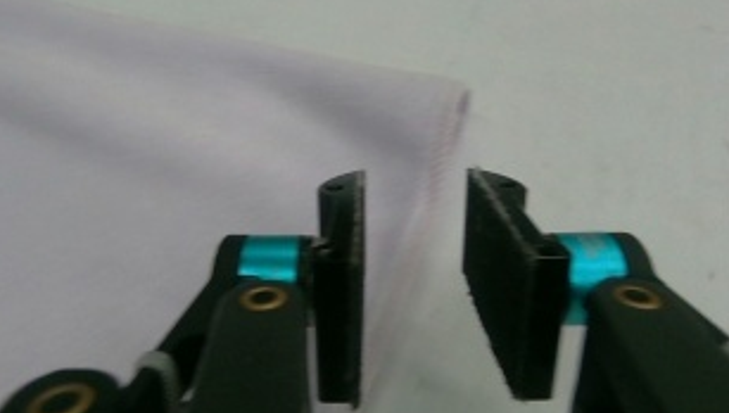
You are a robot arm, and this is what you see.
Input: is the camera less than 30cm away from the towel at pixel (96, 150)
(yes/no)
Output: Yes
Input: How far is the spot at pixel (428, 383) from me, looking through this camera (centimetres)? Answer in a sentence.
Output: The spot at pixel (428, 383) lies at roughly 13.5cm from the camera.
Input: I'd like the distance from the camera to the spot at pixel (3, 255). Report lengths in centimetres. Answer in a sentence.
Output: The camera depth at the spot at pixel (3, 255) is 16.5cm.
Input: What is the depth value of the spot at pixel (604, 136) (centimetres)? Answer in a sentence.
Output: The spot at pixel (604, 136) has a depth from the camera of 18.0cm.
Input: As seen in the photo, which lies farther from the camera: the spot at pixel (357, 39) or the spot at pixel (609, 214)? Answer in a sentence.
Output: Between the spot at pixel (357, 39) and the spot at pixel (609, 214), the object deeper in the scene is the spot at pixel (357, 39).
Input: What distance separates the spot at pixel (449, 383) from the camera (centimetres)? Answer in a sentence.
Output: The spot at pixel (449, 383) has a depth from the camera of 13.5cm.
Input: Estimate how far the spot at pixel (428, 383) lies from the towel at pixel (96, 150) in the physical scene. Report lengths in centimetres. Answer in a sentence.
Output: The actual distance between the towel at pixel (96, 150) and the spot at pixel (428, 383) is close to 14.4cm.
